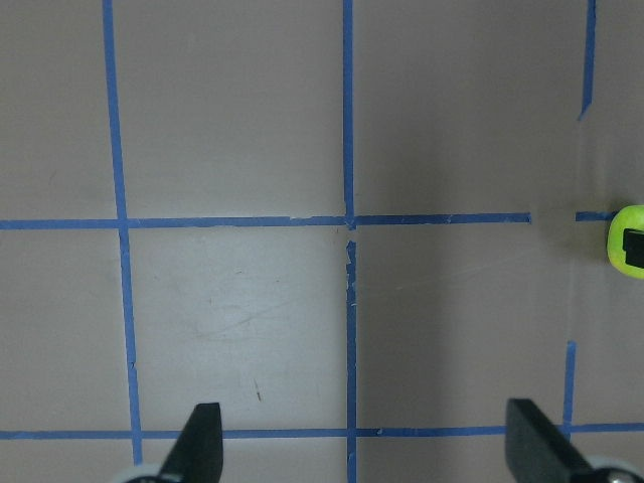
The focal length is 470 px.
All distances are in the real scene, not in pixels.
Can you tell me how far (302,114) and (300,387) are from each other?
29.3cm

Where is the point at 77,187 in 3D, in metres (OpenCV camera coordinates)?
(-0.257, -0.058, 0.485)

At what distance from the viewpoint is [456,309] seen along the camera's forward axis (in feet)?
1.648

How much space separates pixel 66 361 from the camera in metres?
0.510

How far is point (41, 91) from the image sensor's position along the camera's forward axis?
47.2 cm

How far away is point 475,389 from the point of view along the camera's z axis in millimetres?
514

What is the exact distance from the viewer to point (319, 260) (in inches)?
19.51

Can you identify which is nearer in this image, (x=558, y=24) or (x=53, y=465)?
(x=558, y=24)

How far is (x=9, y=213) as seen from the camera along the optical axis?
488 millimetres

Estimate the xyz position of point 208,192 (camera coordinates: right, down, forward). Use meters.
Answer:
(-0.121, -0.053, 0.486)

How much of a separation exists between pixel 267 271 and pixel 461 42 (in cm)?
30.5

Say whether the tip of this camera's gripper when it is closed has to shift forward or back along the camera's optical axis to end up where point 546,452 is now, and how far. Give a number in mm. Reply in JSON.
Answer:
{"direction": "back", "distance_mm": 43}

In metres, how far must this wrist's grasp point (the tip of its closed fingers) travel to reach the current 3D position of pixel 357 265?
0.338

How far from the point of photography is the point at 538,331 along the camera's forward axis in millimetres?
505

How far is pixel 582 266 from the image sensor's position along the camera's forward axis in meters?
0.496

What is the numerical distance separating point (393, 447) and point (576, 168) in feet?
1.177

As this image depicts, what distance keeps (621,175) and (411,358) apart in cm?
29.2

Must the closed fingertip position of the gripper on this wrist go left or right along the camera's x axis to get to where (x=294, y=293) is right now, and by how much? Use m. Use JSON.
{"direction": "left", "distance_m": 0.045}

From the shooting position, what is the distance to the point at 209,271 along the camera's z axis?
49.7 cm

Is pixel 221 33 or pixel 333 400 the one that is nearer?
pixel 221 33

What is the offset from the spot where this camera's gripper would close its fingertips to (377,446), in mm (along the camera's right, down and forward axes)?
(47, 170, 362)

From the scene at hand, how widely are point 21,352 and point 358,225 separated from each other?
0.392 m

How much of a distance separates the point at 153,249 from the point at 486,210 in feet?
1.157

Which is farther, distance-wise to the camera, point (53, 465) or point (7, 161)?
point (53, 465)

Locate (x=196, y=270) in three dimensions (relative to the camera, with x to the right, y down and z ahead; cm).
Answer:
(-13.6, 2.8, 49.7)
